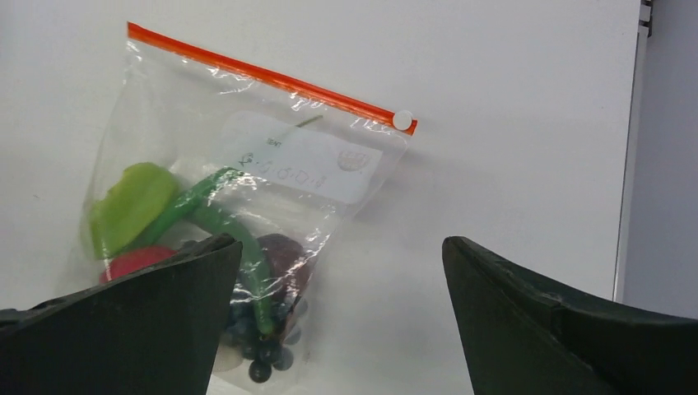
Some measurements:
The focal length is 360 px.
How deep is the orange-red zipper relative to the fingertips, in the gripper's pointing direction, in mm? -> 200
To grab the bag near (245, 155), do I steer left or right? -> left
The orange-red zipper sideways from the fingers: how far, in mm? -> left by 59
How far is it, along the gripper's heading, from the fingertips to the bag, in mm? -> 184
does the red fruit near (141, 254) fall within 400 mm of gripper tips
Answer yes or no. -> yes
